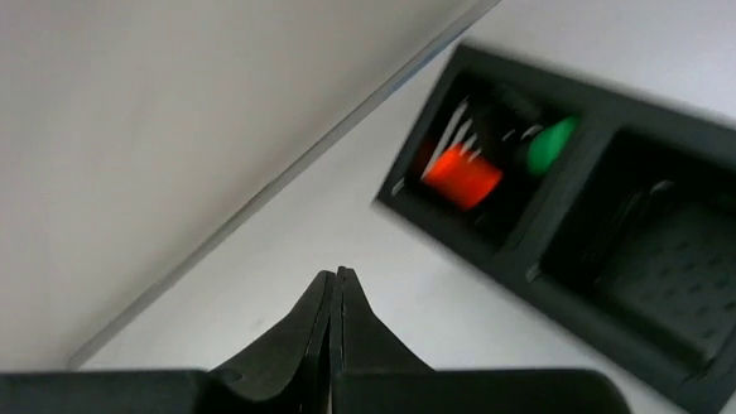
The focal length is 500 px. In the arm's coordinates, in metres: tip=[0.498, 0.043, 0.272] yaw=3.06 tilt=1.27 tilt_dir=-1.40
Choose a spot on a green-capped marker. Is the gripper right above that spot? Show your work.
Green-capped marker: at (546, 148)
Going straight down, the gripper lands at: (584, 326)
Error right in the image ≈ 0.026 m (as if seen from straight overhead; perspective puts the point's pixel left of the landing spot)
Error up in the image ≈ 0.081 m
Image right, in the arm's axes = (cos(yaw), sin(yaw)) = (cos(3.06), sin(3.06)) = (-0.997, 0.082)
Image up, in the arm's axes = (-sin(yaw), cos(yaw)) = (-0.082, -0.997)
Move = error right * image right + error up * image up = 0.026 * (-0.997, 0.082) + 0.081 * (-0.082, -0.997) = (-0.033, -0.079) m
Target = tip + move = (0.498, 0.043) + (-0.033, -0.079) = (0.465, -0.036) m
Distance to move = sqrt((-0.033)^2 + (-0.079)^2) = 0.086 m
Lined up (within 0.02 m)? 0.086 >= 0.02, so no
